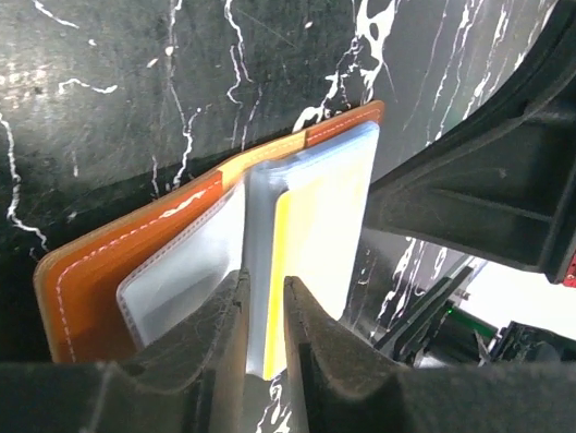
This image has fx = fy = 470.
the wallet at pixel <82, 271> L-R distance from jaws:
4.0 cm to the left
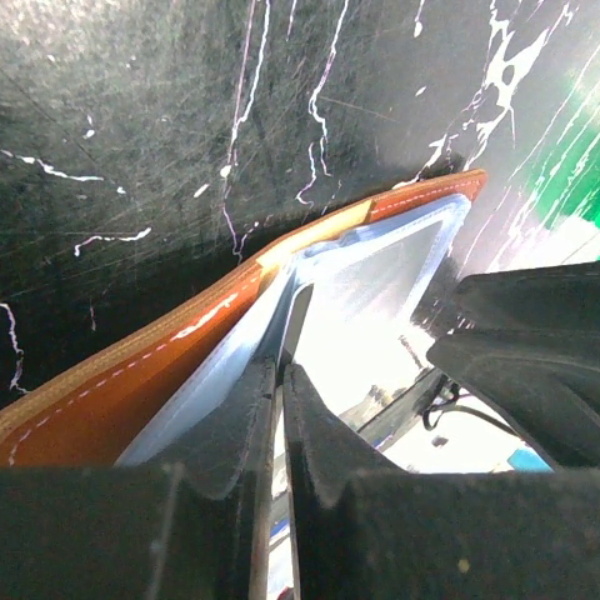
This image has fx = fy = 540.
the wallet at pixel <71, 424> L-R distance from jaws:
3.5 cm to the left
